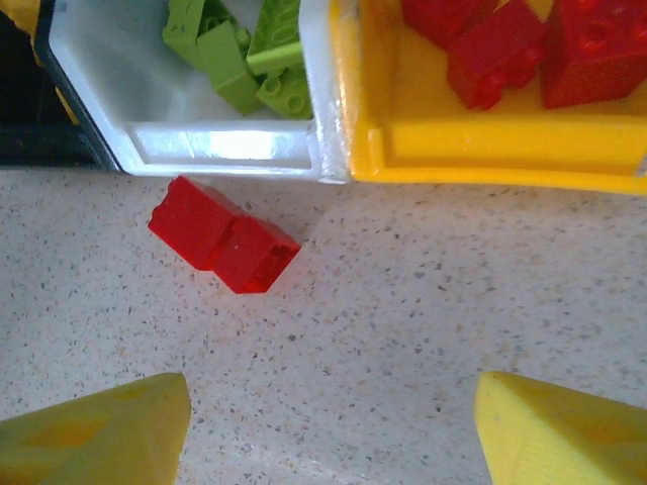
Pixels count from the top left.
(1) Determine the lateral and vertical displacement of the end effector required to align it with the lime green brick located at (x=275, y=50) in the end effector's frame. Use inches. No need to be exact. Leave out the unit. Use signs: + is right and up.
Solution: -1, 3
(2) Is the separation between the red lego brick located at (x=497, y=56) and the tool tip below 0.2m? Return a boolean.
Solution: true
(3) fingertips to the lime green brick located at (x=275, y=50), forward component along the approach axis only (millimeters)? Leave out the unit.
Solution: 125
